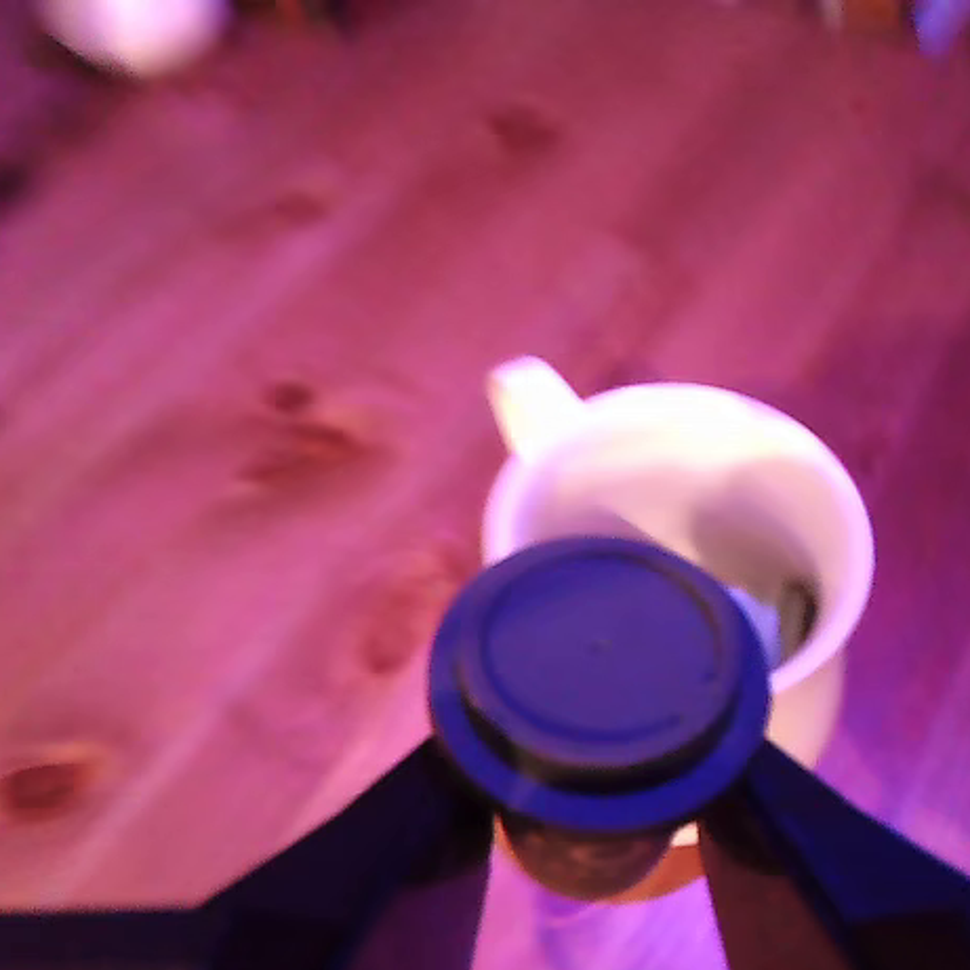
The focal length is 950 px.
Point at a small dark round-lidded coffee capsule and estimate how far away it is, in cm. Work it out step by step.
Pixel: (598, 689)
Edge pixels: (475, 783), (739, 609)
Apparent size = sqrt((739 - 475)**2 + (783 - 609)**2) = 316 px
Real size ~ 3.1 cm
Depth = focal length * real size / apparent size = 950 * 3.1 / 316 = 9.3 cm
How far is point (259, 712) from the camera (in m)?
0.282
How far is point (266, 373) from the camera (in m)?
0.357
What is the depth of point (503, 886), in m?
0.253
